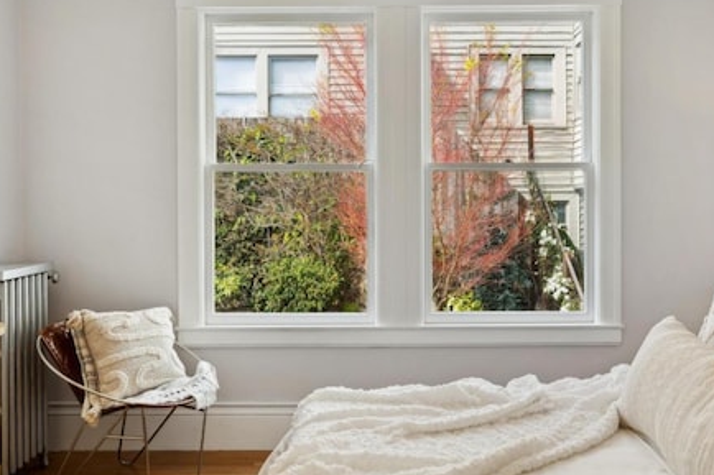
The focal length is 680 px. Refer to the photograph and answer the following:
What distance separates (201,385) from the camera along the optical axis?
3.16 m

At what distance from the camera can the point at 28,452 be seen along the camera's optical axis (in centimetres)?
334

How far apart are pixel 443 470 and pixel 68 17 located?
3.06 meters

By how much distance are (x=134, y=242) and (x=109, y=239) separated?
127mm

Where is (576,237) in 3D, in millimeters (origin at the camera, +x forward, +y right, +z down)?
(3590, 1179, -1)

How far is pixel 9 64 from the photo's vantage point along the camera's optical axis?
3.50 meters

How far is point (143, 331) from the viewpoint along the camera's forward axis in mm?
3277

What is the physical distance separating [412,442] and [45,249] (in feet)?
8.10

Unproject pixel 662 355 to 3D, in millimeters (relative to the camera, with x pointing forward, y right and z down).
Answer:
(1980, 902, 349)

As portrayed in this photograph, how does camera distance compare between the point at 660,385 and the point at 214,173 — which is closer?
the point at 660,385

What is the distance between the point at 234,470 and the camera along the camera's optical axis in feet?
11.1

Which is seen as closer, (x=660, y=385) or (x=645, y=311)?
(x=660, y=385)

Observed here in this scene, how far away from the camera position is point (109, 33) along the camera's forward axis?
357cm

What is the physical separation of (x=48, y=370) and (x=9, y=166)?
1.05m

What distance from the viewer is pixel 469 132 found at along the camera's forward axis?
141 inches

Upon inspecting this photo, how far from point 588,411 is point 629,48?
6.89 feet

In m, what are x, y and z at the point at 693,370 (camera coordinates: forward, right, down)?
(1.79, 0.90, 0.36)

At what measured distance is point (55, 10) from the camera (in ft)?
11.7

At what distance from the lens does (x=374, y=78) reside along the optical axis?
3558 mm

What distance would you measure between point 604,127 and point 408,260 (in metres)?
1.23

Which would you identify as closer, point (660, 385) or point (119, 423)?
point (660, 385)
